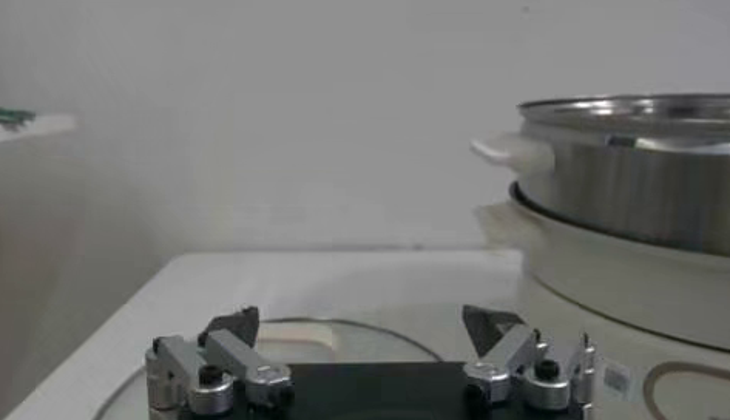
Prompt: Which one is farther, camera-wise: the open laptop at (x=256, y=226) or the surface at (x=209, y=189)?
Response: I don't see any open laptop in this image.

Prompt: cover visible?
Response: Yes.

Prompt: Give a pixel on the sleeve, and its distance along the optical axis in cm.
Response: I can't find the sleeve in this picture.

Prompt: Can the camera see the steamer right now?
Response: Yes.

